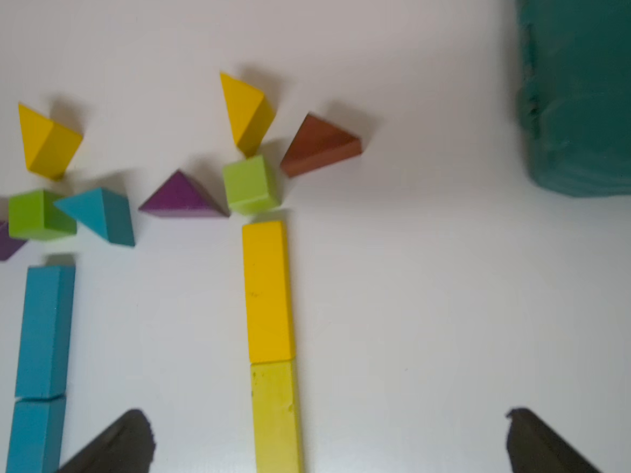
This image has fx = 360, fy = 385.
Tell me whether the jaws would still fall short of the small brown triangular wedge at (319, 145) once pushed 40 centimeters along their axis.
nope
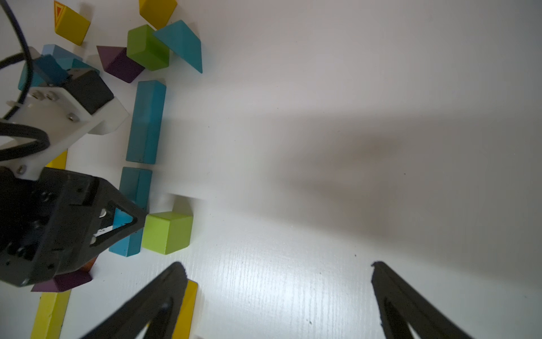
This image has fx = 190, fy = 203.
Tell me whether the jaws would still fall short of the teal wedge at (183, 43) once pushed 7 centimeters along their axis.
yep
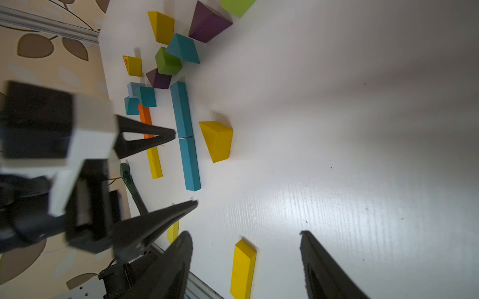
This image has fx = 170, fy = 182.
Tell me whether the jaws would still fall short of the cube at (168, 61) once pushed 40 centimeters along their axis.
nope
